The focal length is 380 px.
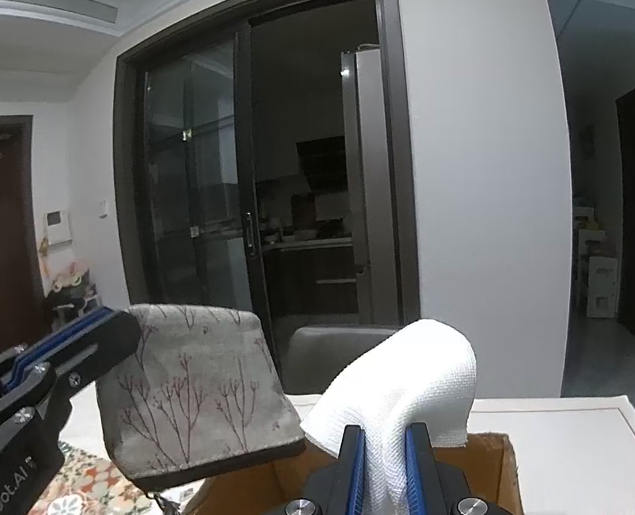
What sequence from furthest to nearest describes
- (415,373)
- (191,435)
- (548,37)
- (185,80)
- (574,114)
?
(574,114), (185,80), (548,37), (191,435), (415,373)

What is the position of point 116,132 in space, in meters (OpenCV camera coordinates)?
(-1.125, -0.735, 1.823)

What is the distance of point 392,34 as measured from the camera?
1.287m

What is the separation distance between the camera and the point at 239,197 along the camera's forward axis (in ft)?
5.584

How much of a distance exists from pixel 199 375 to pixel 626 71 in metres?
3.514

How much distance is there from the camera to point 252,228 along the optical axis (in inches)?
66.71

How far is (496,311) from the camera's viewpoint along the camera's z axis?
1288 mm

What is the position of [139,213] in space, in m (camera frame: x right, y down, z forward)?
(-0.986, -0.282, 1.940)

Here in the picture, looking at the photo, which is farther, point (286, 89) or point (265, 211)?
point (265, 211)

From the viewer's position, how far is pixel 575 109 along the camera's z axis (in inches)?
115.46

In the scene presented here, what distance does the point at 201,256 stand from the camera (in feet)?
6.070

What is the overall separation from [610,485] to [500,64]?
4.452 ft

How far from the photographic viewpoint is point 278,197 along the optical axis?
395.5 cm

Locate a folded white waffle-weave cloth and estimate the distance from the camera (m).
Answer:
(409,386), 0.118 m

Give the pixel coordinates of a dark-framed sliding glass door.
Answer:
(214,163)

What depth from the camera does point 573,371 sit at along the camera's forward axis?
191.8cm

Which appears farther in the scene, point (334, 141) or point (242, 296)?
point (334, 141)

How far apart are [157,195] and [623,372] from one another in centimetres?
298.8

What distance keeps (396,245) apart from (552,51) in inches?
39.68
